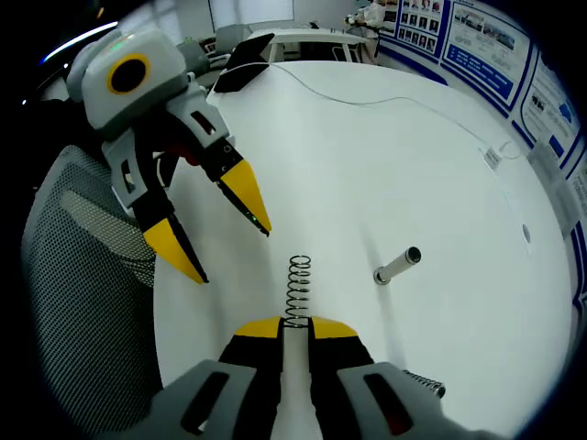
Prompt: What is the distance between the camera and the pin at 397,267 (millimeters)? A rough figure will do.
Response: 123mm.

Prompt: Compute the depth of pixel 404,139 in camera coordinates. Answer in millimeters. A rough figure will do.
Response: It's roughly 246mm from the lens.

Prompt: How far from the camera would you say the spring at 299,289 is (millimeters)? A rough figure will do.
Response: The camera is 152mm from the spring at 299,289.

Prompt: How much distance separates the camera from pixel 307,240 (millimeters)? A rough figure will do.
Response: Somewhere near 174mm.

Prompt: camera to pixel 341,81 distance pls
Answer in millimeters. A rough figure will do.
Response: Approximately 358mm.

Prompt: Tell me how far into the scene pixel 449,211 sits, measured from the camera. Answer in millimeters. A rough figure will do.
Response: About 185mm from the camera.

Prompt: What's the camera depth reading for pixel 424,140 (millimeters)? A rough figure will do.
Response: Somewhere near 249mm.

